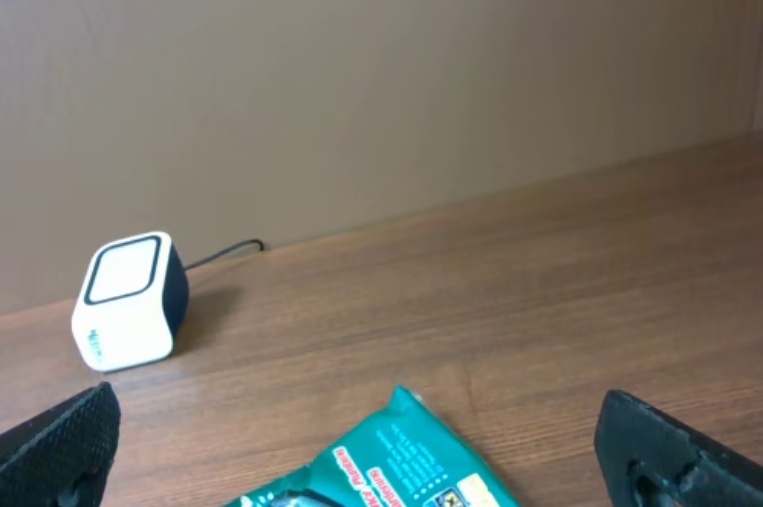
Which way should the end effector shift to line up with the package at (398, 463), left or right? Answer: right
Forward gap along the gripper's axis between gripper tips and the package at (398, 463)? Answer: roughly 0.120 metres
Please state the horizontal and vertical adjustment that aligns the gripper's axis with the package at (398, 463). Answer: 0.021 metres right and 0.156 metres down
